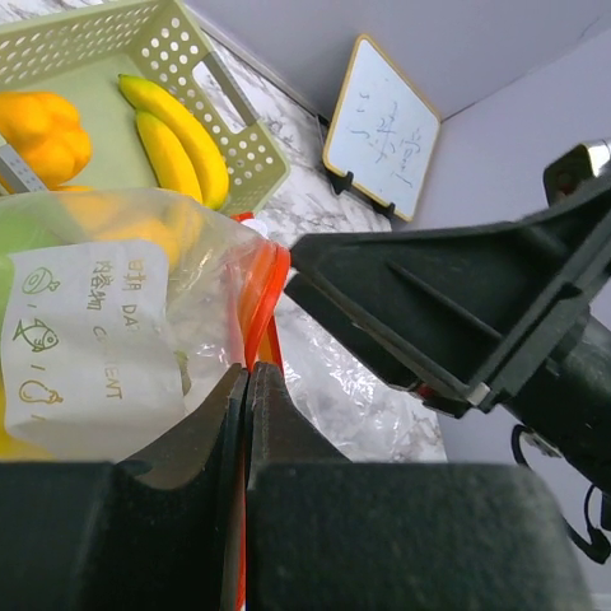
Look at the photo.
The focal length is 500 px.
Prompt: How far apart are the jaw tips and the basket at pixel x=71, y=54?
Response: 39.8cm

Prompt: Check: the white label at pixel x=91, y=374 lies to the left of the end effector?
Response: yes

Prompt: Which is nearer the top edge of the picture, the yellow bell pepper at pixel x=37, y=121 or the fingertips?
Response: the yellow bell pepper at pixel x=37, y=121

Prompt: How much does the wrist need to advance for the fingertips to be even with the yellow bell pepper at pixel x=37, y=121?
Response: 20.7cm

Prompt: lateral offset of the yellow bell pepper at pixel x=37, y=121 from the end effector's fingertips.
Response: 13.8cm to the left

